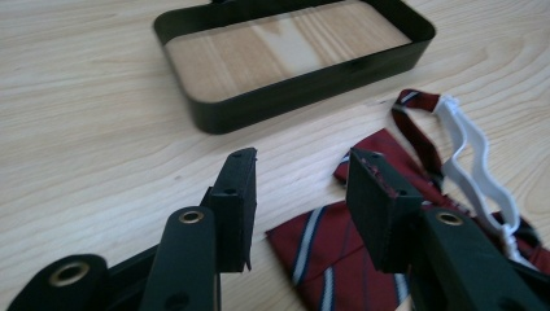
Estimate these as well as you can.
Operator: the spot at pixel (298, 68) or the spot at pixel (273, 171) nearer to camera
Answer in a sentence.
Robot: The nearer one is the spot at pixel (273, 171).
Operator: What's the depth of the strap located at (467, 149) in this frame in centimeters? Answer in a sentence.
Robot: I'd say 19.3 centimetres.
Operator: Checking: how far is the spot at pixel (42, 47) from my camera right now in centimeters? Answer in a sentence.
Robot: It's roughly 21.2 centimetres from the lens.
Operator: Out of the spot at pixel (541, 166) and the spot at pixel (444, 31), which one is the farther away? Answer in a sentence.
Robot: The spot at pixel (444, 31), it's more distant.
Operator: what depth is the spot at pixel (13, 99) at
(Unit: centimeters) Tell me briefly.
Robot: Close to 18.4 centimetres.
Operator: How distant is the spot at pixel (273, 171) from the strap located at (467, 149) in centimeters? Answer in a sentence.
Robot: I get 13.7 centimetres.
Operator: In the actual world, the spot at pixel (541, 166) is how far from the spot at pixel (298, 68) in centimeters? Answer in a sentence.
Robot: It comes to 18.1 centimetres.
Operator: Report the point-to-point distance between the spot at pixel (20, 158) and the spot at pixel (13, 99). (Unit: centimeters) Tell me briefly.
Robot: 5.1 centimetres
